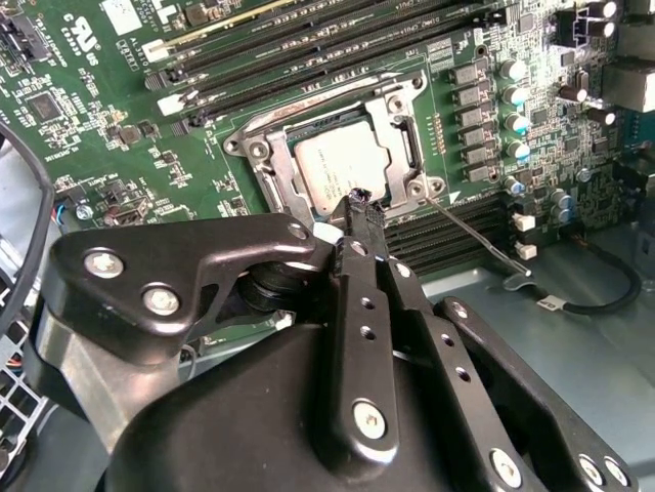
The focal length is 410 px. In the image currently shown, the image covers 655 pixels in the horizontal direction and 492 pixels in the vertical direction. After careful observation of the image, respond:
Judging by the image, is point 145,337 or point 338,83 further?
point 338,83

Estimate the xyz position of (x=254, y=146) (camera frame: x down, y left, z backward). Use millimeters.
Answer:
(-47, 34, -194)

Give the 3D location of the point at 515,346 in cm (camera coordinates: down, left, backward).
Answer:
(5.2, -9.6, -20.5)

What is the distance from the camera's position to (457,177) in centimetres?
21.9

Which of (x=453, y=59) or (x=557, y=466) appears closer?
(x=557, y=466)

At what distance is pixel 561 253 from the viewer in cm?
24.0

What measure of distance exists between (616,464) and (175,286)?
9.7 cm

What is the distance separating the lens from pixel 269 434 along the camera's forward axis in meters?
0.063

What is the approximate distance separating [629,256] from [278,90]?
207mm

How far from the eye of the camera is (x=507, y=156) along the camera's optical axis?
0.215 m

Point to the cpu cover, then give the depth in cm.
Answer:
(401, 122), 20.0 cm

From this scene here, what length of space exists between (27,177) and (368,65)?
0.609ft

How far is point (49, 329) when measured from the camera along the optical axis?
71mm

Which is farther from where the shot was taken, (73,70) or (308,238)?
(73,70)

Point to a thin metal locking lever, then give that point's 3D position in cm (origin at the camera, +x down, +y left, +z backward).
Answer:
(490, 247), at (0.2, -9.6, -23.6)

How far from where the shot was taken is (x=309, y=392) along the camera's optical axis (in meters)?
0.074

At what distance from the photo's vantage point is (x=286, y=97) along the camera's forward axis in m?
0.190

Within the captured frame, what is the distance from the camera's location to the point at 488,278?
0.249 metres

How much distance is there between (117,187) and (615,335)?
0.831 ft
